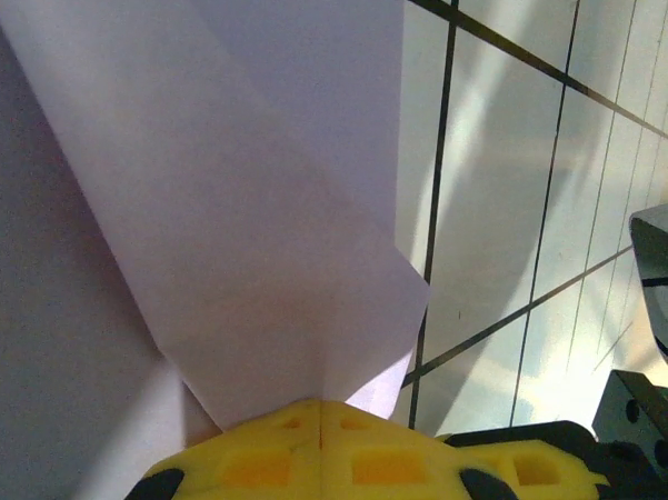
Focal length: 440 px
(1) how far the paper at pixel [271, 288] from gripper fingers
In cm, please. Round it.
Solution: 3 centimetres
